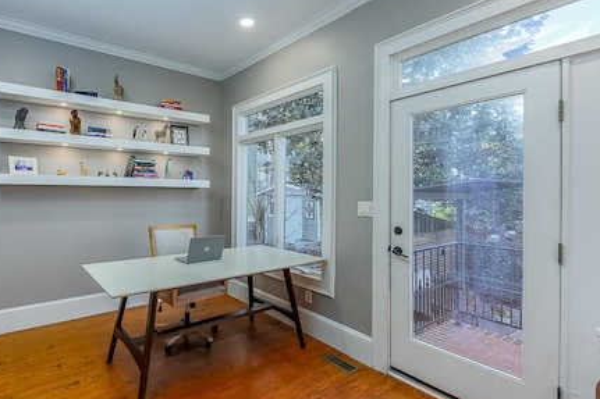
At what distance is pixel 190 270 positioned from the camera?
92.5 inches

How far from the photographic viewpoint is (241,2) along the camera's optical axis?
271 centimetres

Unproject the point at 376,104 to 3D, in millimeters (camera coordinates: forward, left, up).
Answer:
(2658, -544, 716)

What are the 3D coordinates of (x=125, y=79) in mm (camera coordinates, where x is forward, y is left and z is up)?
(3424, 1937, 1323)

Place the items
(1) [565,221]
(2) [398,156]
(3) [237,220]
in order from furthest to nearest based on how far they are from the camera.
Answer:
(3) [237,220], (2) [398,156], (1) [565,221]

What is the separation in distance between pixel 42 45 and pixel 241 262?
2842 mm

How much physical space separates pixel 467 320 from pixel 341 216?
1.12 m

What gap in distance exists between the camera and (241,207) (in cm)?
408

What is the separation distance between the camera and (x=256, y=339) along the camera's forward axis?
2989 millimetres

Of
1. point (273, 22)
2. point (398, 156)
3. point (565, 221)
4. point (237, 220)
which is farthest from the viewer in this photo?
point (237, 220)

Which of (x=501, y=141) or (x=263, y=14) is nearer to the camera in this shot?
(x=501, y=141)

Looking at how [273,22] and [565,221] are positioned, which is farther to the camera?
[273,22]

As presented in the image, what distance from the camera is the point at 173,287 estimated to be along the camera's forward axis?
1959 mm

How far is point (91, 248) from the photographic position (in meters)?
3.21

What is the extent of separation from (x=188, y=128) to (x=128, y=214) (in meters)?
1.29

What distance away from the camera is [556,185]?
6.42 ft

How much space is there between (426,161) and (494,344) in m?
1.17

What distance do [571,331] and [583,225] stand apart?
54 centimetres

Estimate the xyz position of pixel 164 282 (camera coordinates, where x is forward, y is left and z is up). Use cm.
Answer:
(200, 86, -53)

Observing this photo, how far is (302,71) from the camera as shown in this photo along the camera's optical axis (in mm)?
3259

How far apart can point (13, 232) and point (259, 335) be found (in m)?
2.49

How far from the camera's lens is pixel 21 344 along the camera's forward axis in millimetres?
2509

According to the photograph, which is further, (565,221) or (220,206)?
(220,206)
